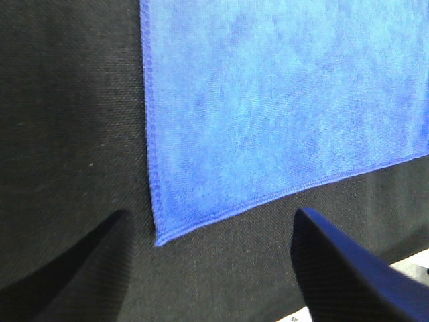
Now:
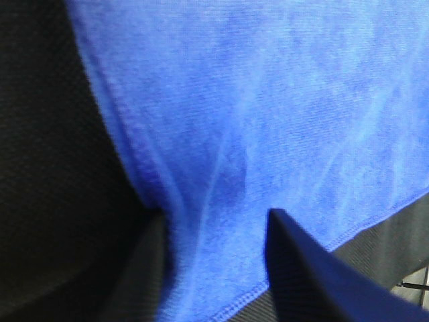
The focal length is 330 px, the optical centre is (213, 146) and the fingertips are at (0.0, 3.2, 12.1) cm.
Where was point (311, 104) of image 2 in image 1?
[293, 76]
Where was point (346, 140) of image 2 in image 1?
[321, 103]
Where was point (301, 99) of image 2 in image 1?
[285, 72]
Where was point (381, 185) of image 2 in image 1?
[357, 146]
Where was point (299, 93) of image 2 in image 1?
[284, 68]
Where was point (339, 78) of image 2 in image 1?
[311, 61]
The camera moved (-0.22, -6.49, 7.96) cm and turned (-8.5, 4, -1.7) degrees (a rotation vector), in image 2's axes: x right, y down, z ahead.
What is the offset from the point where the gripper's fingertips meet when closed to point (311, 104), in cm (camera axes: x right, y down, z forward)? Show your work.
Same point in image 1: (293, 76)
Lens distortion: small
Without the rotation = (293, 76) rotated by (8.5, -4, 1.7) degrees = (275, 26)
Parallax in y = 26 − 104 = -78 px
Pixels from centre = 26 − 146 = -120 px
Depth = (focal length × move down − pixels from centre × move ahead) / parallax = (330 × (-6.49) − (-120) × 7.96) / (-78) = (-2141.7 − (-955.2)) / (-78) = -1186.5 / (-78) = 15.2 cm
Right of the camera = (x − centre x) × depth / focal length = (311 − 213) × 15.2 / 330 = 4.5 cm
Down from the camera = (y − centre y) × depth / focal length = (104 − 146) × 15.2 / 330 = -1.9 cm
From the fingertips = (right, down, depth) − fingertips = (4.5, -1.9, 15.2) − (0.0, 3.2, 12.1) = (4.5, -5.1, 3.1) cm
Would the fingertips close on that exact spot? no
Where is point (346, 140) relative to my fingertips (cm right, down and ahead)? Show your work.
Same point in image 1: (321, 103)
Lens distortion: small
Without the rotation = (321, 103) rotated by (8.5, -4, 1.7) degrees = (301, 56)
Parallax in y = 56 − 140 = -84 px
Pixels from centre = 56 − 146 = -90 px
Depth = (focal length × move down − pixels from centre × move ahead) / parallax = (330 × (-6.49) − (-90) × 7.96) / (-84) = (-2141.7 − (-716.4)) / (-84) = -1425.3 / (-84) = 17.0 cm
Right of the camera = (x − centre x) × depth / focal length = (346 − 213) × 17.0 / 330 = 6.9 cm
Down from the camera = (y − centre y) × depth / focal length = (140 − 146) × 17.0 / 330 = -0.3 cm
From the fingertips = (right, down, depth) − fingertips = (6.9, -0.3, 17.0) − (0.0, 3.2, 12.1) = (6.9, -3.5, 4.9) cm
Would the fingertips close on that exact spot? no
